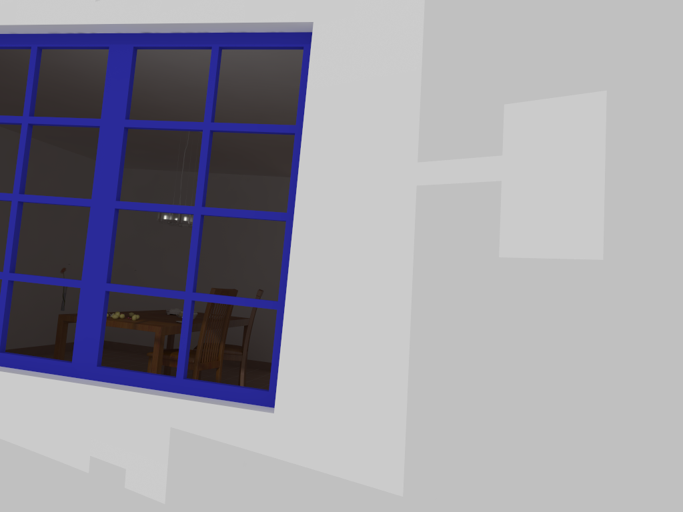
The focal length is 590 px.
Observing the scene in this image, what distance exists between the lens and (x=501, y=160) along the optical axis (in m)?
1.99

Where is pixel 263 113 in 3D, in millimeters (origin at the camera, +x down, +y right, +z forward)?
(-1151, -633, 4780)

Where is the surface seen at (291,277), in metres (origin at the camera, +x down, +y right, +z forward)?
(0.08, -0.18, 2.13)

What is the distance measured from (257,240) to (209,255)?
703 millimetres

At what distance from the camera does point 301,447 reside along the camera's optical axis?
2078mm

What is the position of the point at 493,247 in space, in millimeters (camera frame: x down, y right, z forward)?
(-30, 509, 1974)

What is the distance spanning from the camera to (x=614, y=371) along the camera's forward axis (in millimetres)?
1863

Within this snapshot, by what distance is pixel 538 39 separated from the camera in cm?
199

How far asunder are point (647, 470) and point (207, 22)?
2181 mm

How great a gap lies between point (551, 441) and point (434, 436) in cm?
37

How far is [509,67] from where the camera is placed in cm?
200

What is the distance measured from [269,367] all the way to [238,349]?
7.07ft

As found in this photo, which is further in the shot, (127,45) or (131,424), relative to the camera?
(127,45)

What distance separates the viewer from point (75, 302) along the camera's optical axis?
7.66 meters

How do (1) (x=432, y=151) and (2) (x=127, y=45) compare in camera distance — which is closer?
(1) (x=432, y=151)

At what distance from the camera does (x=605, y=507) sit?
6.05ft

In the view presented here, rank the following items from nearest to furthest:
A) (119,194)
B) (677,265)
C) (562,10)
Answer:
(677,265) → (562,10) → (119,194)

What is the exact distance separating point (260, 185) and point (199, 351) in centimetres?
352

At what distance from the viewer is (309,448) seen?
2.07 metres

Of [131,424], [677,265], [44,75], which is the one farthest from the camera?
[44,75]

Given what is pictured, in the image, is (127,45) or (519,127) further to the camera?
(127,45)

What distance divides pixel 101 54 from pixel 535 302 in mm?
3173

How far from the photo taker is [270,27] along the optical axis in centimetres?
226
